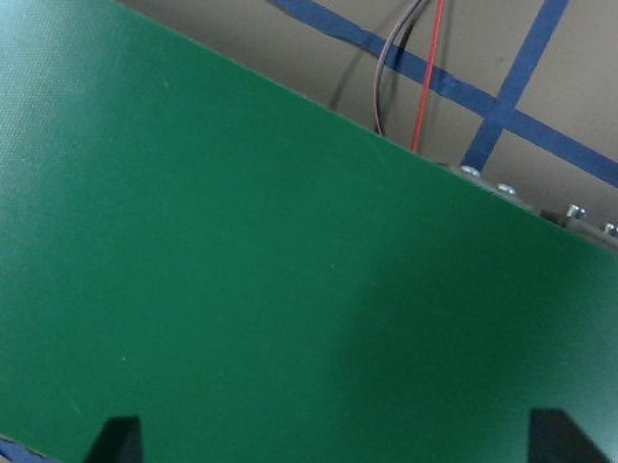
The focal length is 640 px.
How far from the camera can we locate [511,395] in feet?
0.752

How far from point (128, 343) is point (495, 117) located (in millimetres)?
184

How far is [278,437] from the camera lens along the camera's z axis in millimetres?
226

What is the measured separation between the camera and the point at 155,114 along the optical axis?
0.208 m

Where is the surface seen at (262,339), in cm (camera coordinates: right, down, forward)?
(-1.6, 3.7, 22.1)

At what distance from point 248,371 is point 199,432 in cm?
2.7

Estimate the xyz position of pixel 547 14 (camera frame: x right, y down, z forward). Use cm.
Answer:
(10.6, -9.7, 28.3)

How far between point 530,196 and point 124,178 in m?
0.183

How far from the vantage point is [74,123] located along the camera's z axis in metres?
0.207

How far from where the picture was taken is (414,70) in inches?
11.11

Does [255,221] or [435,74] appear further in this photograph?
[435,74]

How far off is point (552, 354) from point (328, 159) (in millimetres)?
104

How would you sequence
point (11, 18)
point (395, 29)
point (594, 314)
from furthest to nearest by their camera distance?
point (395, 29) > point (594, 314) > point (11, 18)

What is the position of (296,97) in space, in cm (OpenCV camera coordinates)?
(-0.4, -4.4, 20.9)

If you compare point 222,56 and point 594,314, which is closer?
point 222,56

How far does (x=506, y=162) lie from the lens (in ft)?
0.954

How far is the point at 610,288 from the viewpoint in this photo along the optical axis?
225 millimetres

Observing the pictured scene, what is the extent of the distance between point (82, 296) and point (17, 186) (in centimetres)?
4.3

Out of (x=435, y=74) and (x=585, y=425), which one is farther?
(x=435, y=74)

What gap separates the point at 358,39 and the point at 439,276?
0.117m

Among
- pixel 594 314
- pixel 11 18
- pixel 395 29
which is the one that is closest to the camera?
pixel 11 18

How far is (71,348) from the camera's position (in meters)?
0.217

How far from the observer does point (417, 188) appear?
0.709 feet
